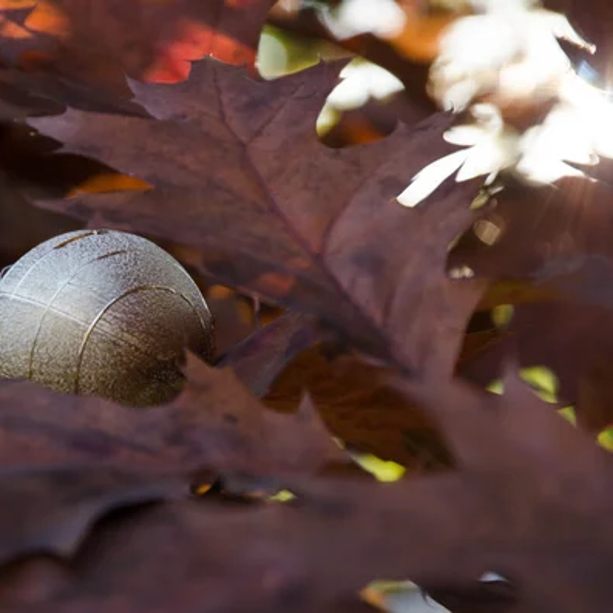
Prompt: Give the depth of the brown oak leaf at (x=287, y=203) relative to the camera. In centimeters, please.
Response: About 33.9 centimeters from the camera.

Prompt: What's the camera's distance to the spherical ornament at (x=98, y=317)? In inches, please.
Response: I'd say 15.2 inches.

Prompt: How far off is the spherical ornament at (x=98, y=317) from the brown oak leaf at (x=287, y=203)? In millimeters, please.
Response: About 74 millimeters.

